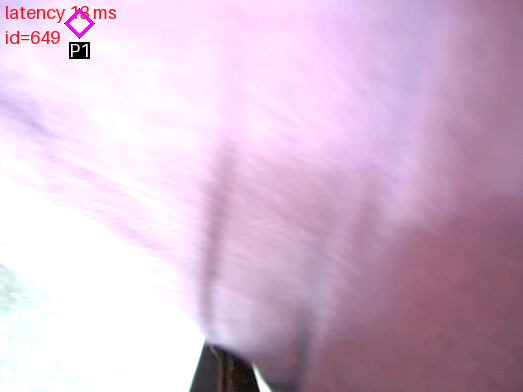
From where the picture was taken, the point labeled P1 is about 0.062 meters away.
